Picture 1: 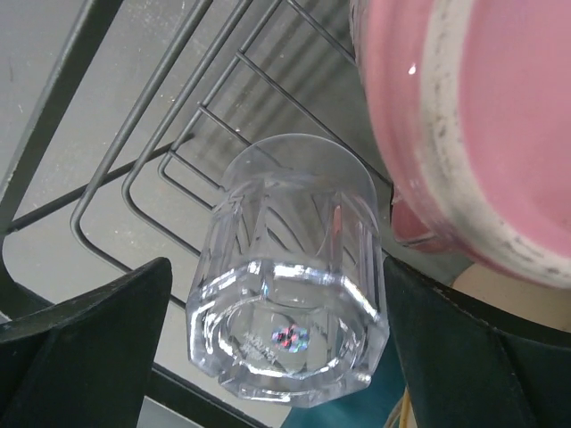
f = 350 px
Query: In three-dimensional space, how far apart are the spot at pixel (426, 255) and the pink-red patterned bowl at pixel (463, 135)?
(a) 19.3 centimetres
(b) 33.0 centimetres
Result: (a) 19.3 centimetres
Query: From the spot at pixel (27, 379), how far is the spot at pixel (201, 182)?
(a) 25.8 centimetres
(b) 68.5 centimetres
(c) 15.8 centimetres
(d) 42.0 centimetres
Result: (c) 15.8 centimetres
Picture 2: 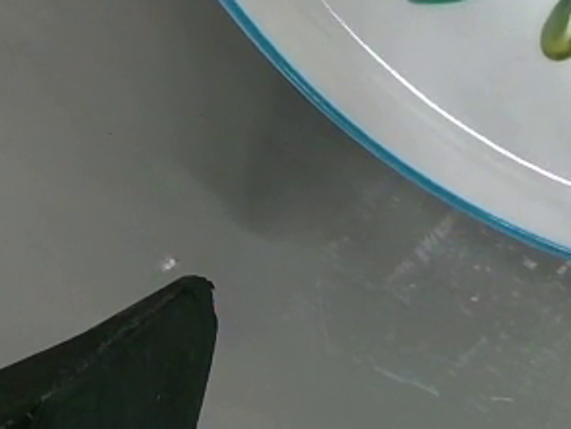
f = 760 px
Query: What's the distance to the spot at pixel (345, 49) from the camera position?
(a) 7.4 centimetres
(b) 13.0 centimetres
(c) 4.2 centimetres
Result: (b) 13.0 centimetres
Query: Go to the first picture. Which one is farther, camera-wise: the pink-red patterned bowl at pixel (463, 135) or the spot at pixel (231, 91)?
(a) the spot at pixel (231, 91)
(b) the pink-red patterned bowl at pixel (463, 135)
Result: (a) the spot at pixel (231, 91)
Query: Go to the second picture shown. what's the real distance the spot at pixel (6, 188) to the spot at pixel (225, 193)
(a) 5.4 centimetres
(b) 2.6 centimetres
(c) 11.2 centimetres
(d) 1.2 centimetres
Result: (a) 5.4 centimetres
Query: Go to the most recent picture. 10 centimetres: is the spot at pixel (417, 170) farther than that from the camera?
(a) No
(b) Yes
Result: (b) Yes
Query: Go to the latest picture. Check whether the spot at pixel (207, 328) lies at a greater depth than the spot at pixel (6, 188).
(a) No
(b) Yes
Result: (a) No
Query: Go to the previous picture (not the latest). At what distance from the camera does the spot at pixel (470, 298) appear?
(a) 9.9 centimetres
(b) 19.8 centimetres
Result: (a) 9.9 centimetres
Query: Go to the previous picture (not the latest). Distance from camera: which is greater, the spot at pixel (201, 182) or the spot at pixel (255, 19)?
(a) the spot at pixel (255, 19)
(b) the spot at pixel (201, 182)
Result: (b) the spot at pixel (201, 182)
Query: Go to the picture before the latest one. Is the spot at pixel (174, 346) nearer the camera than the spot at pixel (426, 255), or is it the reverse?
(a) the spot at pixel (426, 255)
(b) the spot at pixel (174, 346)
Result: (a) the spot at pixel (426, 255)
